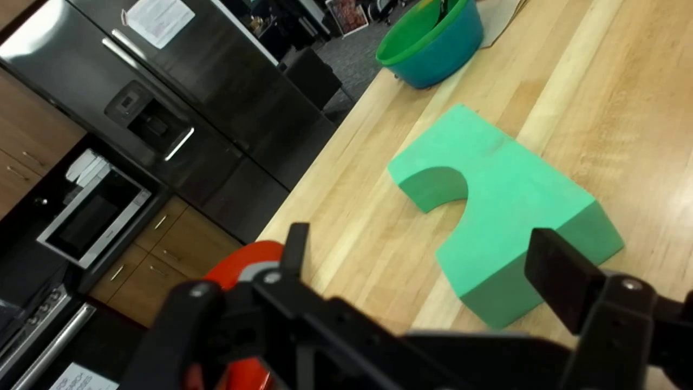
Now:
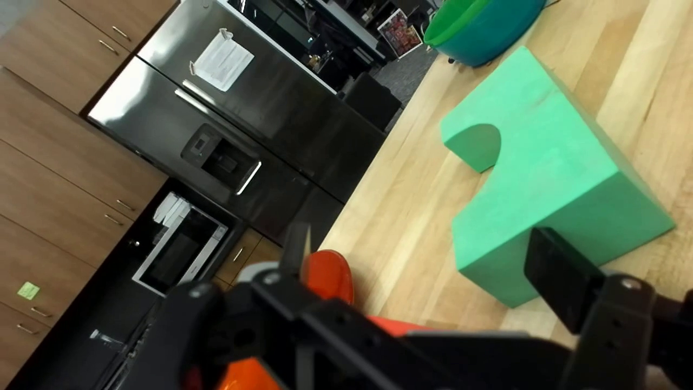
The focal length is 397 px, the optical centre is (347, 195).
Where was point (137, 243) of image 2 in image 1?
[44, 201]
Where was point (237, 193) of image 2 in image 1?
[165, 158]
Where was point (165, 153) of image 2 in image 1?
[86, 107]
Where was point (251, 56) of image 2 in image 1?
[192, 14]
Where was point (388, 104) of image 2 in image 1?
[328, 83]
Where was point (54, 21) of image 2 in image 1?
out of view
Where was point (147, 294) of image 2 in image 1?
[53, 257]
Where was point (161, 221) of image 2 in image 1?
[75, 179]
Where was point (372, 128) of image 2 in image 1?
[311, 105]
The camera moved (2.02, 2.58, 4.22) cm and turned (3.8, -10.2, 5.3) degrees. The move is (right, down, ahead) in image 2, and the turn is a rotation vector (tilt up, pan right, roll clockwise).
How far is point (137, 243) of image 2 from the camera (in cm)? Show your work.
In image 1: (44, 201)
Lens distortion: small
With the camera's turn undone = (44, 201) rotated by (-3.8, 10.2, -5.3) degrees = (145, 247)
Parallax in x = 145 − 137 = 8 px, too small to triangulate
Depth by eye ≈ 205.5 cm
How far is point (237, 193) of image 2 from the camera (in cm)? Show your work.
In image 1: (165, 158)
Lens distortion: small
With the camera's turn undone = (165, 158) rotated by (-3.8, 10.2, -5.3) degrees = (244, 199)
Parallax in x = 244 − 237 = 7 px, too small to triangulate
Depth by eye ≈ 190.5 cm
